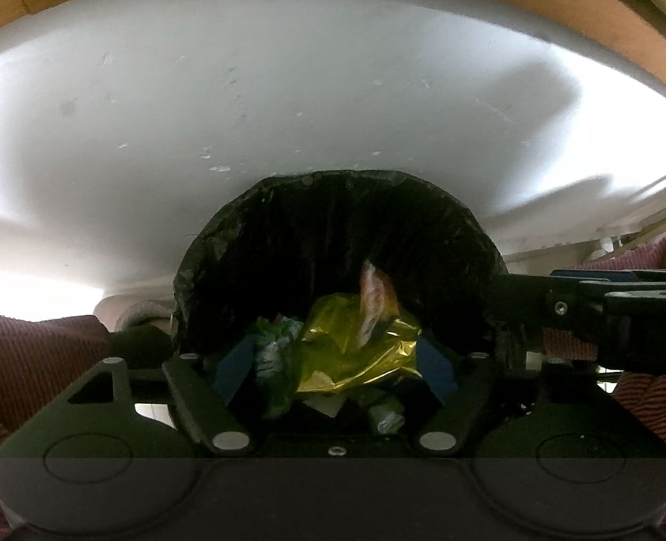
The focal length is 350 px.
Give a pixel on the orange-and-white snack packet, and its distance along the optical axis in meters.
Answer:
(373,303), 0.339 meters

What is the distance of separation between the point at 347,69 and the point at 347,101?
0.088ft

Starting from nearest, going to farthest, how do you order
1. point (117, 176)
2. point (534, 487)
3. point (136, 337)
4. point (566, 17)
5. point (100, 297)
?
1. point (534, 487)
2. point (566, 17)
3. point (117, 176)
4. point (136, 337)
5. point (100, 297)

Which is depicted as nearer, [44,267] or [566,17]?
[566,17]

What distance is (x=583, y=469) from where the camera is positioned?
0.04 meters

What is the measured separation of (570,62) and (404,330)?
10.91 inches

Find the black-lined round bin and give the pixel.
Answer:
(291, 221)

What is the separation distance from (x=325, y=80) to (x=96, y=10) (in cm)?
11.8

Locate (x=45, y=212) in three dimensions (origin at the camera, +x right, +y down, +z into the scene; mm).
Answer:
(-234, -44, 212)

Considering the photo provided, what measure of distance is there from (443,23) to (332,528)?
184mm

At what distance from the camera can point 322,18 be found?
0.12 metres

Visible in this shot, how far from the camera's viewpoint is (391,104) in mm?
190

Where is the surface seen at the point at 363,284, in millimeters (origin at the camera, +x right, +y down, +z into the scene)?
(30, 14, 348)

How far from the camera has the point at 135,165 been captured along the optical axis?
19.5 centimetres

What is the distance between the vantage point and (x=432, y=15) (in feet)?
0.41

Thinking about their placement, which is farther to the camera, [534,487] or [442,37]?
[442,37]

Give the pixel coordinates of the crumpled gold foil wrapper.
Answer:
(363, 351)

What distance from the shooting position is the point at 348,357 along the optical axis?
0.33 metres

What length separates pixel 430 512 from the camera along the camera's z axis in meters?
0.04

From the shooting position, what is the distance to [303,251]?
1.007ft
